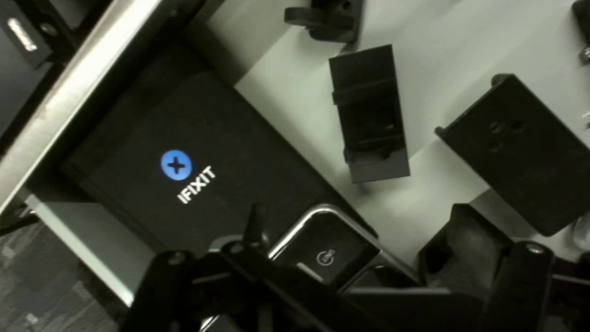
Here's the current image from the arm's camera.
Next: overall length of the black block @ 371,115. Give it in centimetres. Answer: Estimated 7.5 centimetres.
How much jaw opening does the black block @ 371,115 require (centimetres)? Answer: Approximately 3.4 centimetres.
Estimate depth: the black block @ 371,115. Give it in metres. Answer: Close to 0.193 metres.
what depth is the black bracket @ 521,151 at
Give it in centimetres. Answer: 17.2 centimetres.
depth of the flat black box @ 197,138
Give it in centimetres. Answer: Looks like 21.8 centimetres.
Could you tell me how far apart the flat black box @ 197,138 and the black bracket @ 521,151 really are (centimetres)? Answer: Just about 18.4 centimetres.
